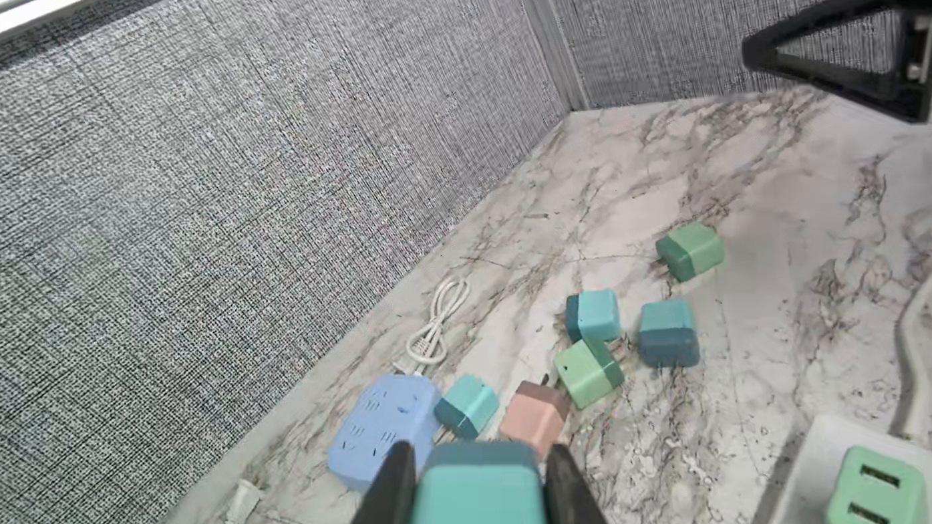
A laser rangefinder at the camera fires one pulse that strikes both the green plug at 878,510 and the teal plug at 468,408. Does the reflection off the green plug at 878,510 come back later?
no
Would a block dropped immediately to the image-right of the green plug at 878,510 crowd the space between the green plug at 878,510 and the teal plug at 468,408?
no
If the green plug at 878,510 and the teal plug at 468,408 swapped places, which way would the green plug at 878,510 have to move across the image, right or left?
left
